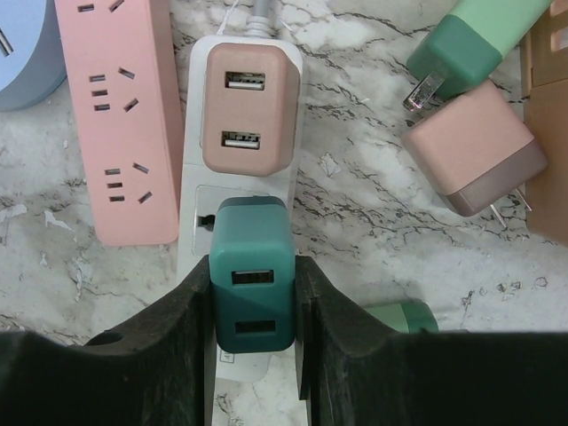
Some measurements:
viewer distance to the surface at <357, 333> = 7.5 centimeters
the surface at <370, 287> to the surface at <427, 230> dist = 4.1 centimeters
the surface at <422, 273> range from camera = 19.9 centimeters
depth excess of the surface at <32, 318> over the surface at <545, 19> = 7.3 centimeters
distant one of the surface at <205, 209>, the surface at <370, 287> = The surface at <370, 287>
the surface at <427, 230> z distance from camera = 19.4 centimeters
